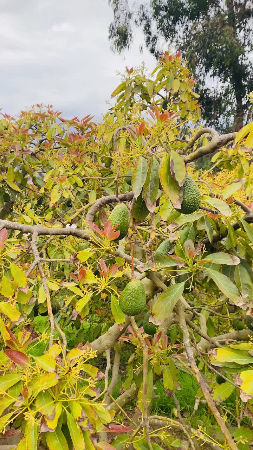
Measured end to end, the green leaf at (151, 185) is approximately 12.7 cm.
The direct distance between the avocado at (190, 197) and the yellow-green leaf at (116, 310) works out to 34.6 cm.
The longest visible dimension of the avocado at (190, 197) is 9.4 cm.
